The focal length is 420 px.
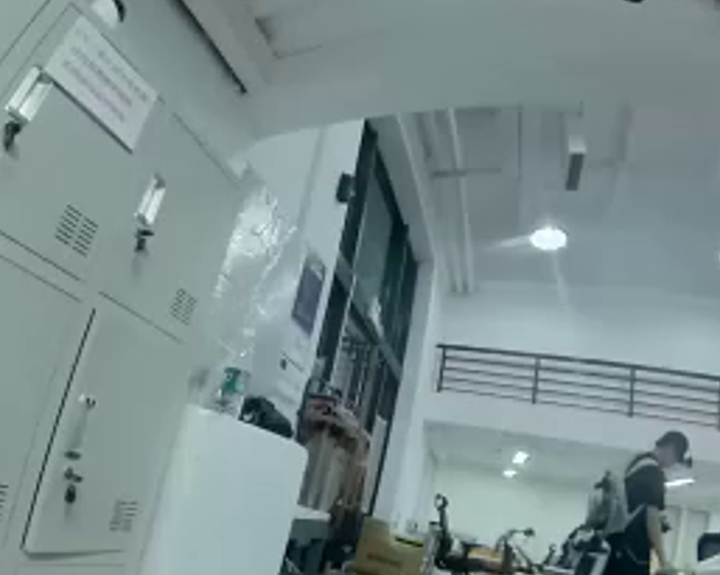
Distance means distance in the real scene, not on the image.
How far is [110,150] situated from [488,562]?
5.28m

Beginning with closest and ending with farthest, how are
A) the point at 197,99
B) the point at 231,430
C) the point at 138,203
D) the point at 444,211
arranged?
the point at 138,203 → the point at 231,430 → the point at 197,99 → the point at 444,211

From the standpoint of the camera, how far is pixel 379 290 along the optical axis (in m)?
4.68

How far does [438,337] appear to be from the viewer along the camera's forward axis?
5943 mm

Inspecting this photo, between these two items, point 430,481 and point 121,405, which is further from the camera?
point 430,481

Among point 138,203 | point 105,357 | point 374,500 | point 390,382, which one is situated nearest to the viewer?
point 105,357

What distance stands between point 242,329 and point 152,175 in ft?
1.45

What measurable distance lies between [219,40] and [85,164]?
1249 mm

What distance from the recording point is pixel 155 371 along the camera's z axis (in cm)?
74.5

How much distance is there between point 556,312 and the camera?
5901 mm

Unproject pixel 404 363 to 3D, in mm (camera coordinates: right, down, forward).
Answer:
(582, 933, 5400)

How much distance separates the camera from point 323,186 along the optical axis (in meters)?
2.58

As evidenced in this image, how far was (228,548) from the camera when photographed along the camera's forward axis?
0.85 m

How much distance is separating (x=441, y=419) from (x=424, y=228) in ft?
7.85

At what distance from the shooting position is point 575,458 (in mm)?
4943

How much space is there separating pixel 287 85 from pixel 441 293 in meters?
4.79

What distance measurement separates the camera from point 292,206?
2.22 m

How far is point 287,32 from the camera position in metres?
1.75

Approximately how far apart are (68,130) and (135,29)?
935mm

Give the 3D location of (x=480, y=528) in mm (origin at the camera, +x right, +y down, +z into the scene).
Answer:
(1626, 2846, 4737)

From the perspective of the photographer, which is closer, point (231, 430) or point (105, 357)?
point (105, 357)

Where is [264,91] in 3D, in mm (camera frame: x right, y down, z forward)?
(-371, -859, 1803)

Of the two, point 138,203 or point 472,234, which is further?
point 472,234
